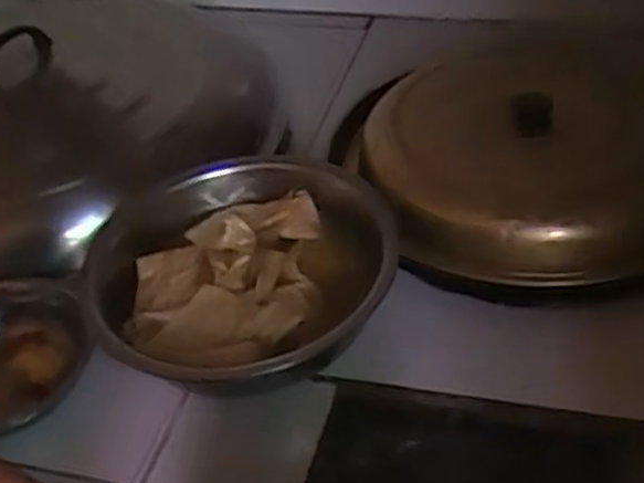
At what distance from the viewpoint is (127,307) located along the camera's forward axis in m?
0.756

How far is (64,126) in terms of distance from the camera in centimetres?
93.3

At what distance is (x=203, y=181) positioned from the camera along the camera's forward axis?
0.827 metres

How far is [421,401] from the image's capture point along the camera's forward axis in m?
0.672

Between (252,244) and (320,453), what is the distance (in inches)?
9.23

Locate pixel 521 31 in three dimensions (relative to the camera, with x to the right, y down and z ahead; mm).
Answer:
(264, -278, 1010)

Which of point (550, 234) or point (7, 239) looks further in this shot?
point (7, 239)

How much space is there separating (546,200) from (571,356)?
148mm

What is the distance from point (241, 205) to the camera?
81.8 cm

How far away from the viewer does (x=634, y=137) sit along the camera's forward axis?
2.611ft

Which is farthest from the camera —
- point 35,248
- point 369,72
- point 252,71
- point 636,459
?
point 369,72

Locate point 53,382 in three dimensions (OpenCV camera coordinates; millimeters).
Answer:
(-239, 127, 717)

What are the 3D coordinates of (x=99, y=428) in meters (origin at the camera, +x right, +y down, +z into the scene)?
(-0.197, 0.166, 0.710)

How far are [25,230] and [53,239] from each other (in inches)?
1.29

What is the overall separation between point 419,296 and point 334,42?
21.96 inches

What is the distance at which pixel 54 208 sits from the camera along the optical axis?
0.873m

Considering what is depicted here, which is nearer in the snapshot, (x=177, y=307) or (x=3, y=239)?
(x=177, y=307)

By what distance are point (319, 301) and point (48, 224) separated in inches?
13.68

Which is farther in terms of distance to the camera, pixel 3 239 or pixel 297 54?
pixel 297 54

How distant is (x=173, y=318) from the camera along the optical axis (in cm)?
71.6

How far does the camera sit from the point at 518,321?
72.5 cm

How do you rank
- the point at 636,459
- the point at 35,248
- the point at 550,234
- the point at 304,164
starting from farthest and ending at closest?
the point at 35,248, the point at 304,164, the point at 550,234, the point at 636,459

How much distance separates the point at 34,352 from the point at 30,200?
21.9cm
